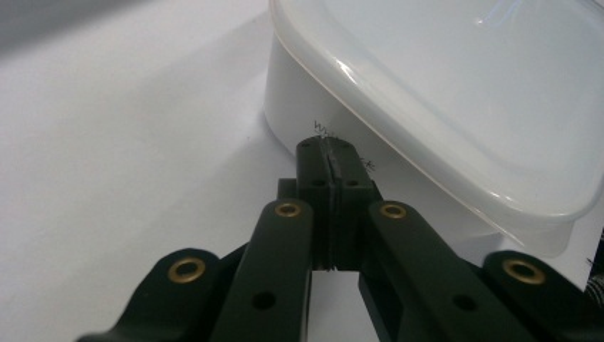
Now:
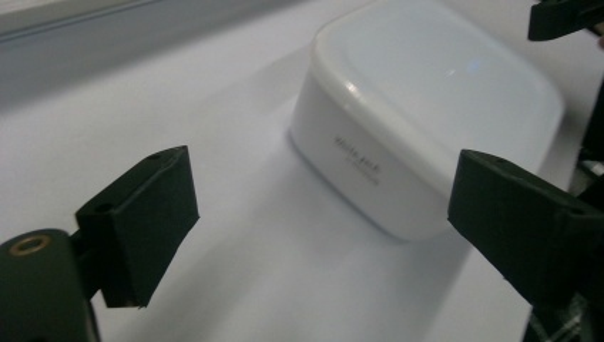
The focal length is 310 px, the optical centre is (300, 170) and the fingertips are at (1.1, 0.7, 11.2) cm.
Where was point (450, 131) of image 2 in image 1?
[478, 106]
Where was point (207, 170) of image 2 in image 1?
[165, 163]
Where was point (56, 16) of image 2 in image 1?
out of view
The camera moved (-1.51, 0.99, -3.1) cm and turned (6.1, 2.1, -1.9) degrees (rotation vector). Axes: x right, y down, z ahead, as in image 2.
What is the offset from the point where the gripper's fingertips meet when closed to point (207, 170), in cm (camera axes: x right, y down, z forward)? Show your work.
Same point in image 1: (165, 163)
Lens distortion: small
Corrected for the turn = (165, 163) rotated by (-6.1, -2.1, 1.9) degrees = (151, 191)
Disparity in x = 151 - 207 = -56 px
Pixels from centre = 151 - 300 = -149 px
Depth = (focal length × move right - pixels from centre × move ahead) / disparity = (310 × (-1.51) - (-149) × (-3.1)) / (-56) = (-468.1 - 461.9) / (-56) = -930 / (-56) = 16.6 cm
Right of the camera = (x - centre x) × depth / focal length = (207 - 300) × 16.6 / 310 = -5.0 cm
Down from the camera = (y - centre y) × depth / focal length = (170 - 170) × 16.6 / 310 = 0.0 cm
Offset = (right, down, depth) - fingertips = (-5.0, 0.0, 16.6) - (1.1, 0.7, 11.2) = (-6.1, -0.7, 5.4) cm
Between the fingers? no
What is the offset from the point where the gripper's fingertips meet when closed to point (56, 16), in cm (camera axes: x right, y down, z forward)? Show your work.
Same point in image 1: out of view, so can't triangulate
Estimated depth ≈ 17.1 cm
Right of the camera ≈ -13.6 cm
Down from the camera ≈ -8.6 cm
Offset = (right, down, depth) - fingertips = (-13.6, -8.6, 17.1) - (1.1, 0.7, 11.2) = (-14.7, -9.3, 5.9) cm
Between the fingers? no
